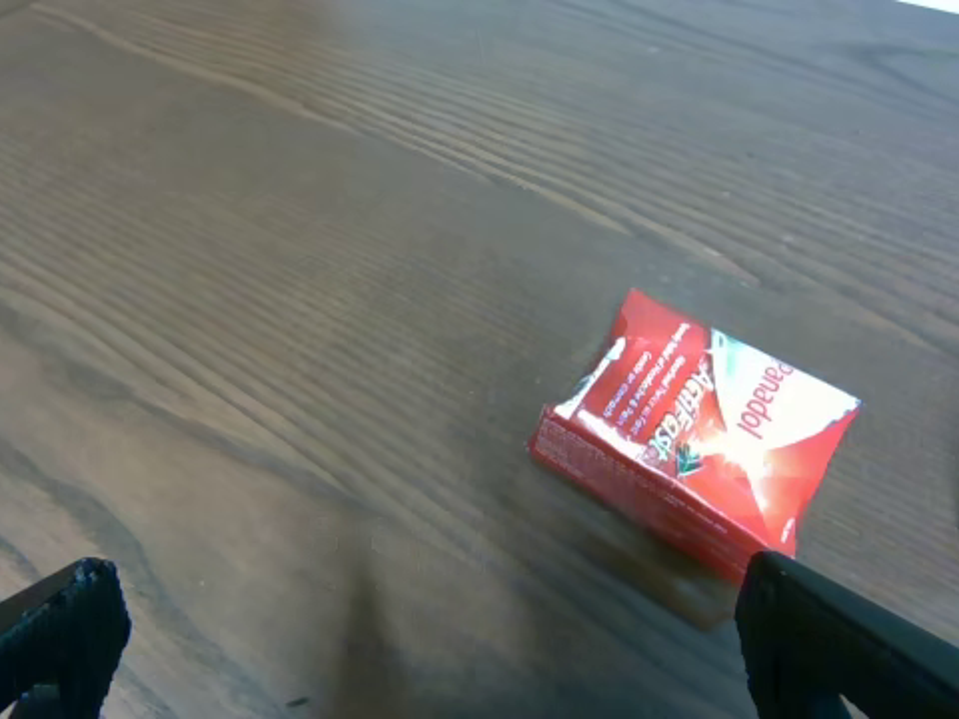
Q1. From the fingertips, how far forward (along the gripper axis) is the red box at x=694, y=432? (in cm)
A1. around 10.2 centimeters

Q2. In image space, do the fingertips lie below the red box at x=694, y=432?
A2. yes

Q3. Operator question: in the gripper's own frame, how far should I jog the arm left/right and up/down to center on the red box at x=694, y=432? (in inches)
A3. right 3.5 inches; down 1.5 inches

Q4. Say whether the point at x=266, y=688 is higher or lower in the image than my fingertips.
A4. lower

